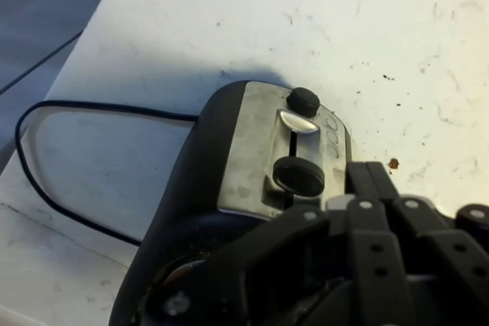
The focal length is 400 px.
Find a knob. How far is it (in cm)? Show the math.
Pixel: (302, 101)
Opposite edges: (288, 95), (318, 109)
Apparent size = √((318 − 288)² + (109 − 95)²) = 33 px
Real size ≈ 2.8 cm
Depth = focal length × real size ÷ apparent size = 400 × 2.8 ÷ 33 = 33.9 cm
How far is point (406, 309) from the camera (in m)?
0.075
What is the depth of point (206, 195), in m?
0.243
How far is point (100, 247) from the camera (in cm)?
52.9
